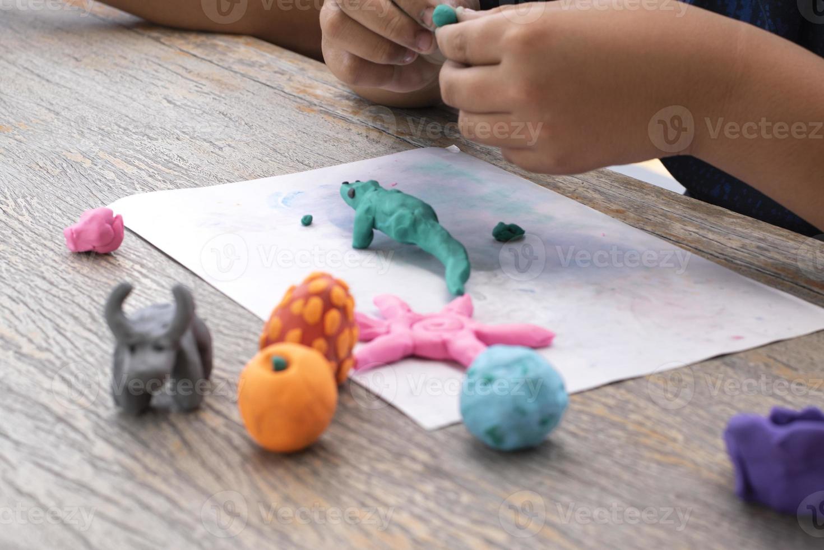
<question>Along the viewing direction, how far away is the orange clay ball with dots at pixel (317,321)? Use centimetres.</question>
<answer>38.4 cm.</answer>
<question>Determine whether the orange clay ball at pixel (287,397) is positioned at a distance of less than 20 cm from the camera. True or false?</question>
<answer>False.</answer>
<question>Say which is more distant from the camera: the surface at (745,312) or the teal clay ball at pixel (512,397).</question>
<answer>The surface at (745,312).</answer>
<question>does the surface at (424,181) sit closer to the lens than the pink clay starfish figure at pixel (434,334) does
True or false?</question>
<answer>False.</answer>
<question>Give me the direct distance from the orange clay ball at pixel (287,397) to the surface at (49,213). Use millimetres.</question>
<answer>216 mm.</answer>
